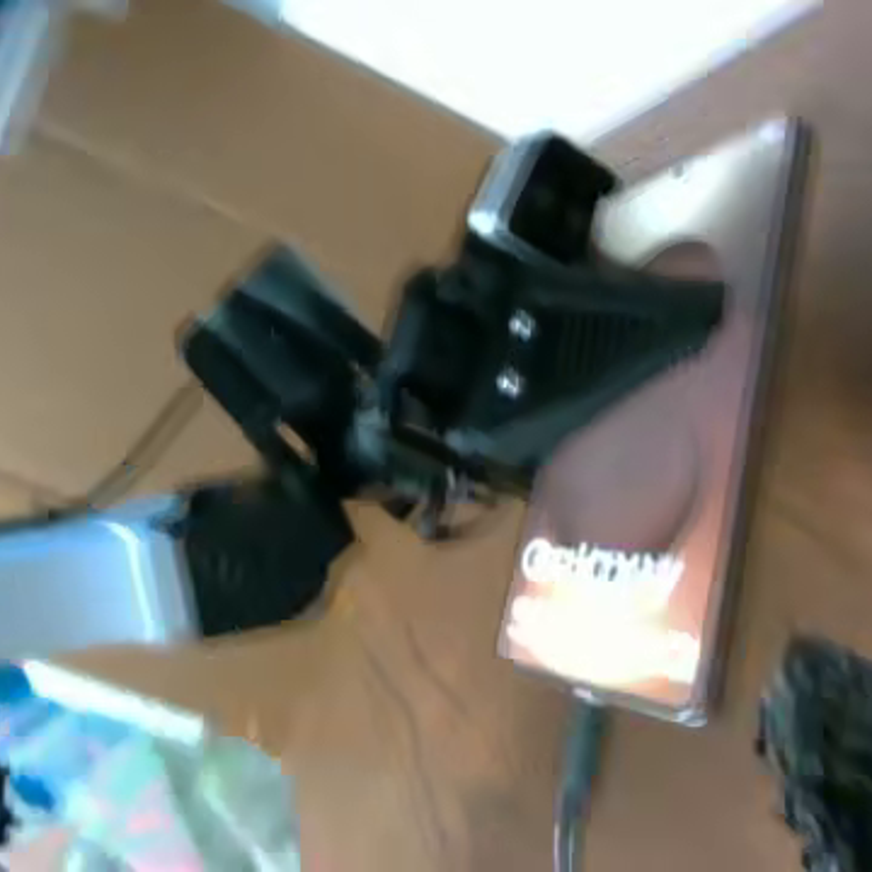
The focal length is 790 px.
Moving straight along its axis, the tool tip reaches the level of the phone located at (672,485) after 10 centimeters.
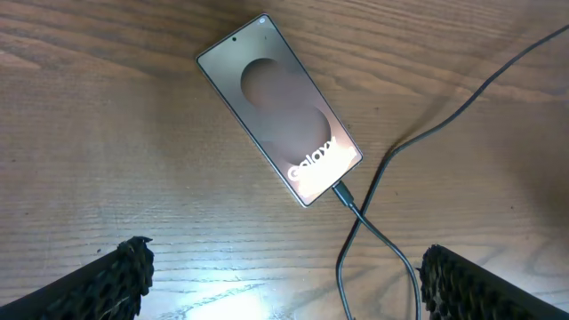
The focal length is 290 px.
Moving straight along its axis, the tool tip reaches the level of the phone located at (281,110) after 18 centimeters.
